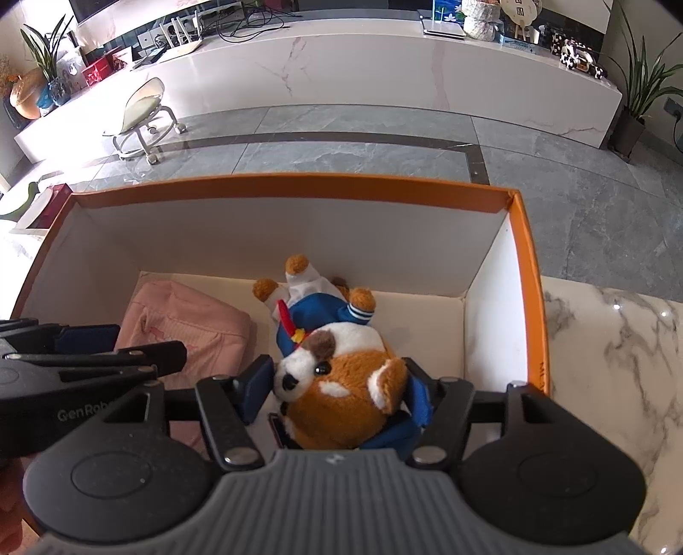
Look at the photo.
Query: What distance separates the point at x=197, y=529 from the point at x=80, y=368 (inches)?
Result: 4
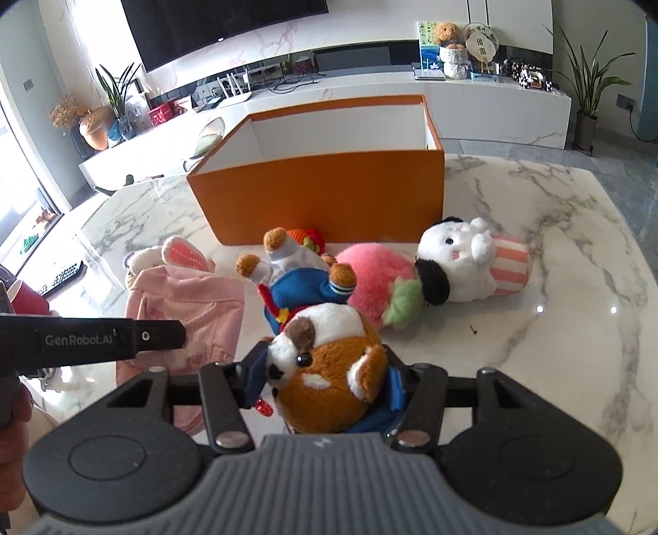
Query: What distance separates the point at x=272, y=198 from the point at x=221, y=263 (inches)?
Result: 5
